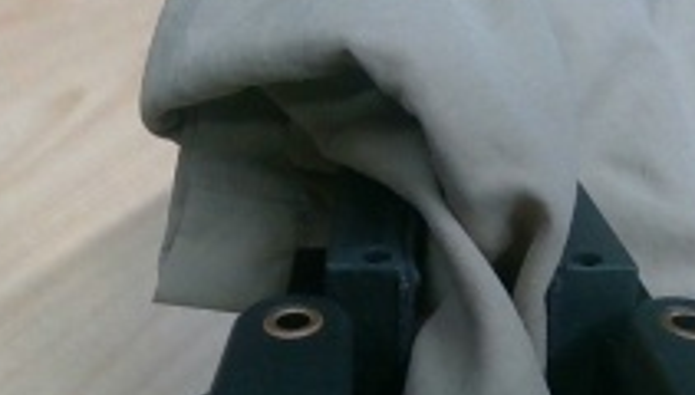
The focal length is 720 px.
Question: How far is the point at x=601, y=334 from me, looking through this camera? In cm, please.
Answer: 7.9 cm

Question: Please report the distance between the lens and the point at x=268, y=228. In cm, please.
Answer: 11.8 cm

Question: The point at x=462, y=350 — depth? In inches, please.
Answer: 3.0 in

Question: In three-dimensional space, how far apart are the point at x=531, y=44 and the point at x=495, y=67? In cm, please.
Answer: 1.3 cm

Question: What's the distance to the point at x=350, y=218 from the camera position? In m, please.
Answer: 0.090 m

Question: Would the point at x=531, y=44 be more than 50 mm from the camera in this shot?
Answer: yes

